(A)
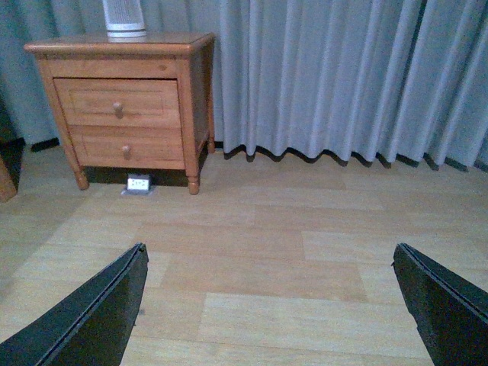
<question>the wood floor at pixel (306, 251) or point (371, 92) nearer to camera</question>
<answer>wood floor at pixel (306, 251)</answer>
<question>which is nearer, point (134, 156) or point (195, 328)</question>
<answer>point (195, 328)</answer>
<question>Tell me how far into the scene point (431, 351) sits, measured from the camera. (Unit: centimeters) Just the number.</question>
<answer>8.5</answer>
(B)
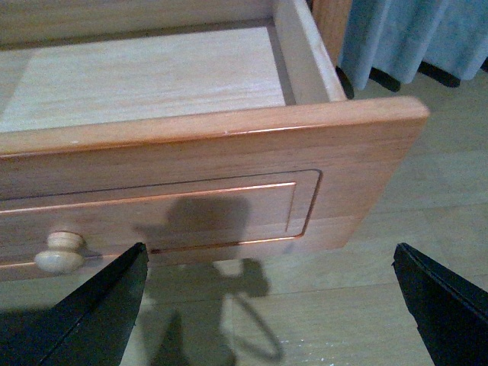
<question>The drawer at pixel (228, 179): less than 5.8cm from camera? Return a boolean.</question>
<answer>false</answer>
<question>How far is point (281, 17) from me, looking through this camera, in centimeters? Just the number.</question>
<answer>27.5</answer>
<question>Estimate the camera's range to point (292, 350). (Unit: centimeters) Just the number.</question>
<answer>43.0</answer>
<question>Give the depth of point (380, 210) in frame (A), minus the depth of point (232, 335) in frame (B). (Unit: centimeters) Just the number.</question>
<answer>58.1</answer>
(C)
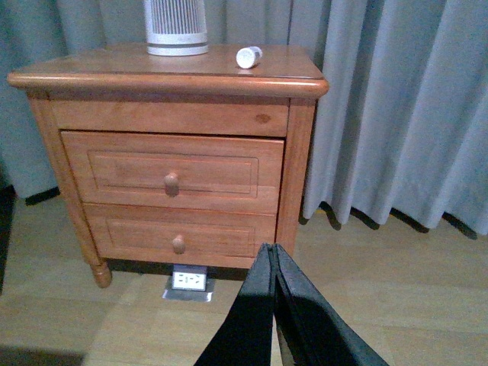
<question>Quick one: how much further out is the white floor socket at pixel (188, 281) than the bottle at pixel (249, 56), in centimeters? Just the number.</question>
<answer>25.1</answer>
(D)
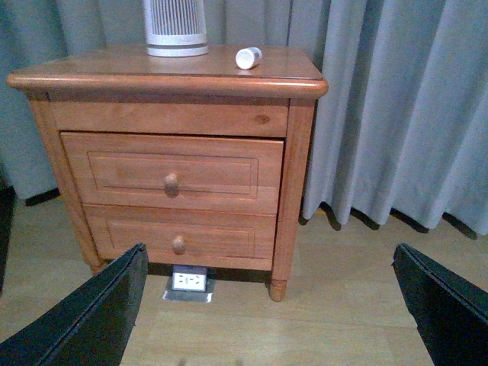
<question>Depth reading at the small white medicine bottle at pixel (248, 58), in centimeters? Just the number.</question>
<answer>46.6</answer>
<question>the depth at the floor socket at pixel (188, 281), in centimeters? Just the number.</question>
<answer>71.7</answer>
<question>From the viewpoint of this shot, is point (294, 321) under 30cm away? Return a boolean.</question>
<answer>false</answer>
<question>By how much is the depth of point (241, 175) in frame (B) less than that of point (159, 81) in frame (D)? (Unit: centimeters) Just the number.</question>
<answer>30.2</answer>
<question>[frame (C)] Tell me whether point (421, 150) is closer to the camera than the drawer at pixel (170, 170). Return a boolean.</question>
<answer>false</answer>
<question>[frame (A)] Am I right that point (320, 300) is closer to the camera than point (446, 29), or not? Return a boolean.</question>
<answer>true</answer>
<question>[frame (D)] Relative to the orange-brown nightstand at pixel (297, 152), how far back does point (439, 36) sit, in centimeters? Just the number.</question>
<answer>15.8</answer>
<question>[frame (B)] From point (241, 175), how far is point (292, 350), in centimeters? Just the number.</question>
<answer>38.6</answer>
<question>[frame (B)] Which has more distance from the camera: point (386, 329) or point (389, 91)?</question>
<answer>point (389, 91)</answer>
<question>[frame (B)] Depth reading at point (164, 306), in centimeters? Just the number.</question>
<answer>47.4</answer>
